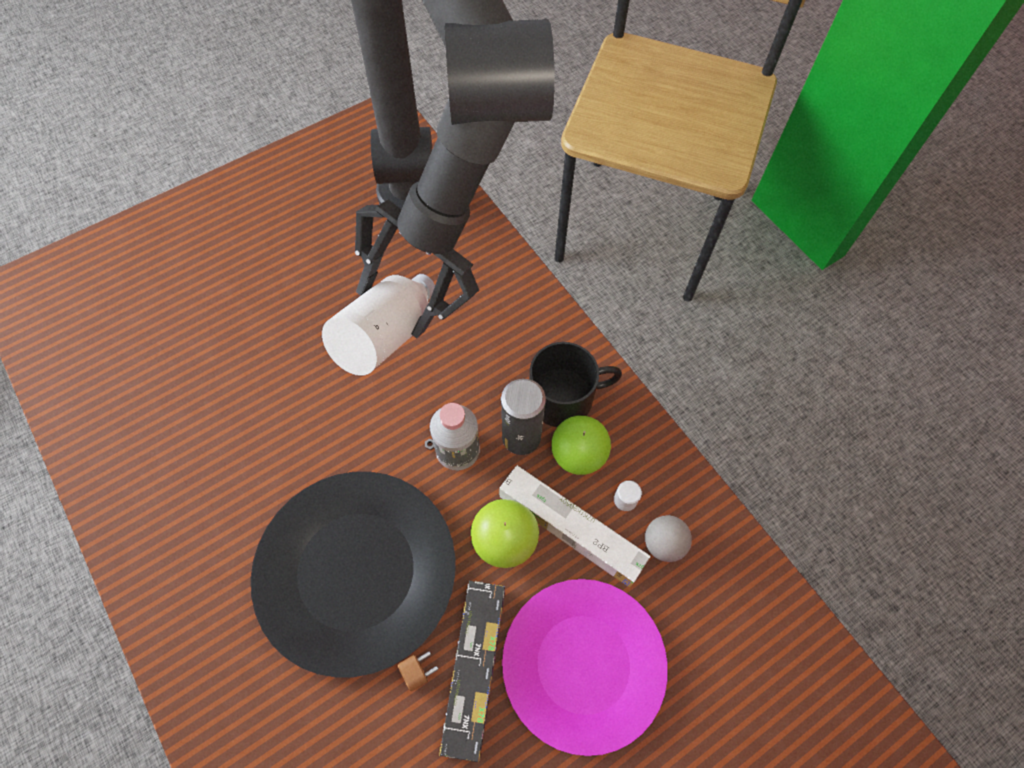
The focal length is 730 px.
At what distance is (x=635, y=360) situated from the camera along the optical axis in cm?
196.3

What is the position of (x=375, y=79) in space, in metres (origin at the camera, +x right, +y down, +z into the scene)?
(-0.174, -0.388, 0.932)

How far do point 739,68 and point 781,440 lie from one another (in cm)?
93.2

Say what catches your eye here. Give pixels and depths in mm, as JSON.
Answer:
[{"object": "charger", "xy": [415, 671], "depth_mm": 849}, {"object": "can", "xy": [522, 416], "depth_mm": 870}]

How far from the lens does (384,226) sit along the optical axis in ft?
2.426

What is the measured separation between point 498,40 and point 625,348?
145.2cm

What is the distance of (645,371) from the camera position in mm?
1949

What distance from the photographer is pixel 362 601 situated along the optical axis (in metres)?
0.900

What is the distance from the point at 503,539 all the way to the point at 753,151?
1.227 metres

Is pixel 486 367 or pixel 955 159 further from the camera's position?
pixel 955 159

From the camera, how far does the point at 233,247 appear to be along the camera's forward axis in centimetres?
113.3

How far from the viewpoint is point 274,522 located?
92.9 centimetres

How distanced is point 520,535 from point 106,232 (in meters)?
0.815

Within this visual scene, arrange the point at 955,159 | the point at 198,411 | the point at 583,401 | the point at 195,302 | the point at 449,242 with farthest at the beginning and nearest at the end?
the point at 955,159
the point at 195,302
the point at 198,411
the point at 583,401
the point at 449,242

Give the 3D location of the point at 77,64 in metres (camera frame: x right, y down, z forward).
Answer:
(-1.443, -1.061, 2.428)

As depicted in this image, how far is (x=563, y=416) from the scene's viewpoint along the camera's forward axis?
0.971 meters

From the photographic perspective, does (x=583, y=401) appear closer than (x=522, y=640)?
No

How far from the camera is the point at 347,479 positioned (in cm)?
95.5
